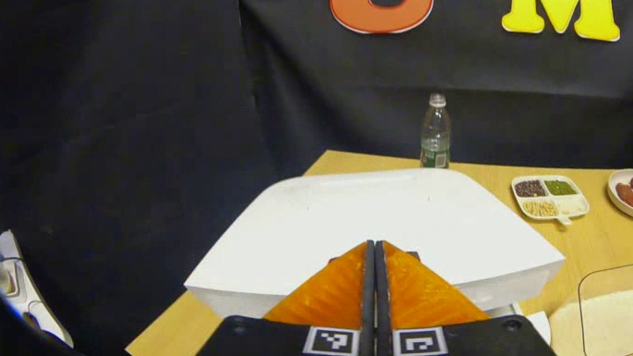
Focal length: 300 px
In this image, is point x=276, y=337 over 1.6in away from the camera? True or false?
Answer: True.
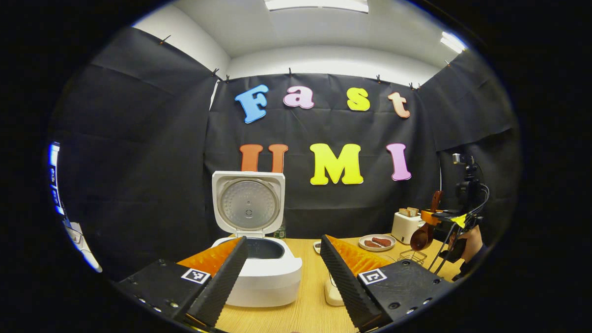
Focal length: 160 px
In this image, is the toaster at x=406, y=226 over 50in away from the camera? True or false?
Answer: False.
